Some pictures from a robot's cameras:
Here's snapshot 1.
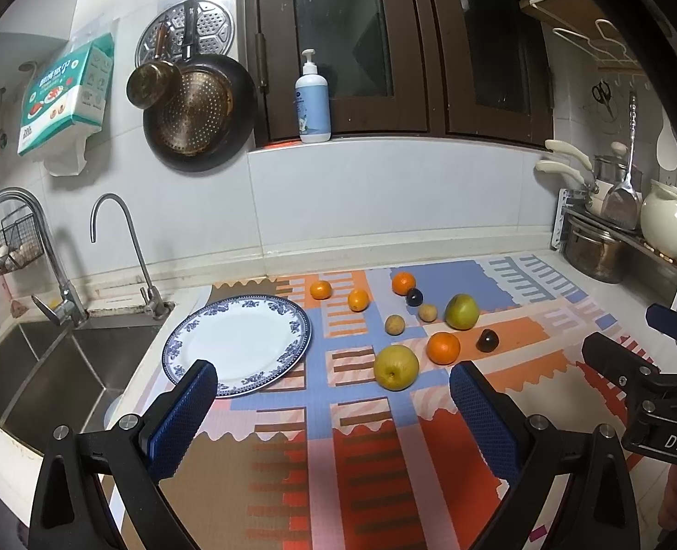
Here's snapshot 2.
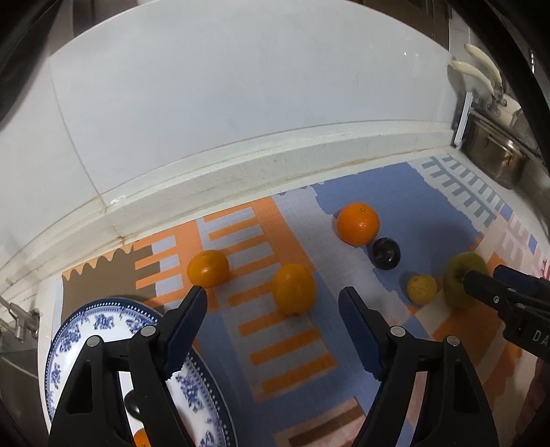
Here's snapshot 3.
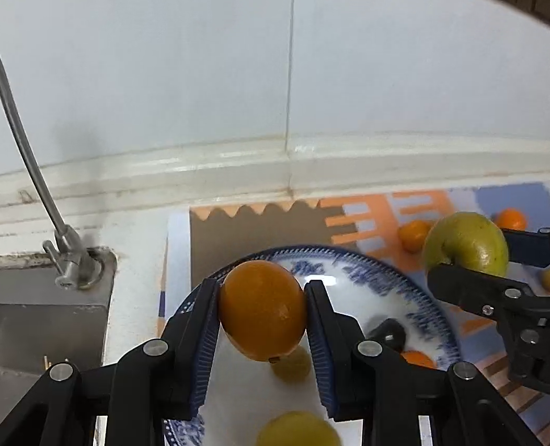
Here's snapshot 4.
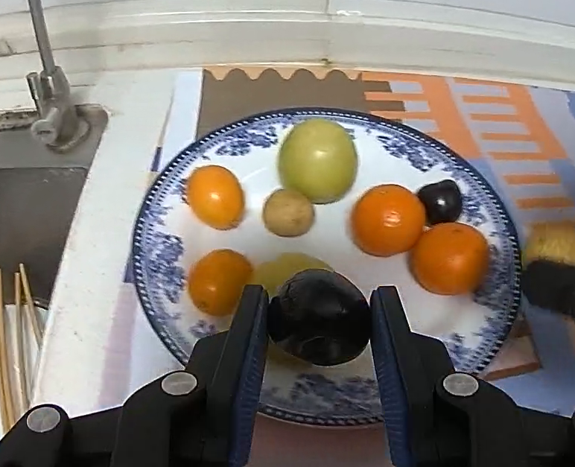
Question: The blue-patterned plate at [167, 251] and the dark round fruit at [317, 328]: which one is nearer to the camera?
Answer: The dark round fruit sits closer.

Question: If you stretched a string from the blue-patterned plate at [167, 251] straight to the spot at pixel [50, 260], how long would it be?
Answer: My estimate is 21.9 cm.

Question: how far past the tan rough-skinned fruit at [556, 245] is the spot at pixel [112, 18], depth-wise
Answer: By about 20.3 cm.

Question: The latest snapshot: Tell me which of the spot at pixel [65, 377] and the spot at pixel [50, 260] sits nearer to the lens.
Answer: The spot at pixel [65, 377] is in front.

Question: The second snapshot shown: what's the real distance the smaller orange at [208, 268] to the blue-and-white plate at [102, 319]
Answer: About 11.9 cm.

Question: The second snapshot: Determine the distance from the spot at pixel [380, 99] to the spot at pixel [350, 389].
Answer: My estimate is 34.8 cm.

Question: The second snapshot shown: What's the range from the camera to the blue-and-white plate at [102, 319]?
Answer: It's roughly 13.3 cm from the lens.

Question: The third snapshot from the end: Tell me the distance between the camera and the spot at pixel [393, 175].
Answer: The depth is 25.9 cm.

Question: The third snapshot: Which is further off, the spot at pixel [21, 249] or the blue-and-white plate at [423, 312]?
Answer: That's the spot at pixel [21, 249].

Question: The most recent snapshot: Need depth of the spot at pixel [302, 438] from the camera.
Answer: The depth is 18.7 cm.

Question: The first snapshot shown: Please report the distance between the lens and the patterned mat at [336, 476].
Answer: The patterned mat at [336, 476] sits about 19.9 cm away.

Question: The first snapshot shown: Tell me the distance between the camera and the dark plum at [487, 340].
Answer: It's 31.1 cm away.

